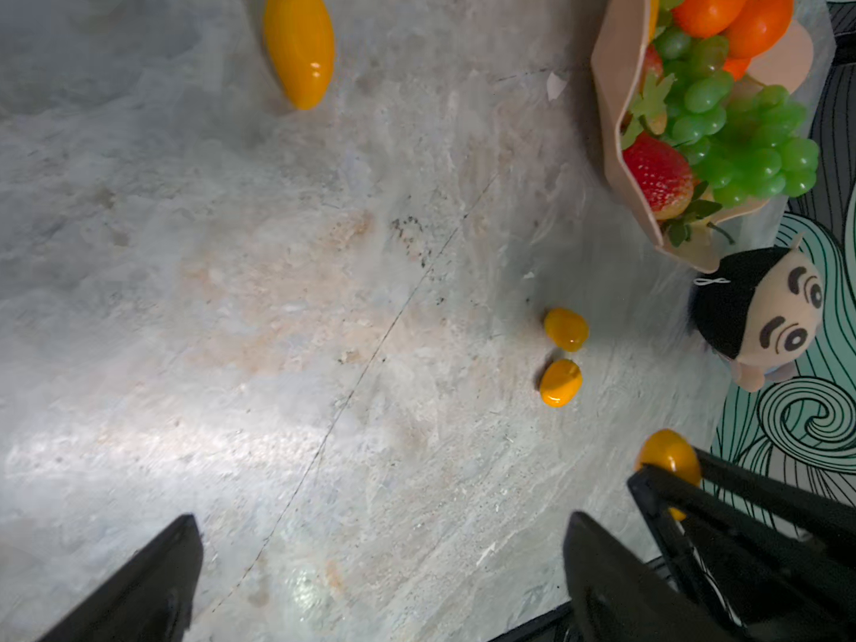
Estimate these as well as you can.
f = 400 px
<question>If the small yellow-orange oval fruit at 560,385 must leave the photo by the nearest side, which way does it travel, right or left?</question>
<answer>right</answer>
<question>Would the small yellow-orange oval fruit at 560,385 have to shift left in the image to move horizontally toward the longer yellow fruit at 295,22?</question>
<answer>yes</answer>
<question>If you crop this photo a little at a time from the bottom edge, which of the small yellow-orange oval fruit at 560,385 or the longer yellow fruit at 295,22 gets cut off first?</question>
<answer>the small yellow-orange oval fruit</answer>
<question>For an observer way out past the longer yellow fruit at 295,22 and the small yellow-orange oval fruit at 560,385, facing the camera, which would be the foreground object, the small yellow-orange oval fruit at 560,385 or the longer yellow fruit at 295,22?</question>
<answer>the small yellow-orange oval fruit</answer>
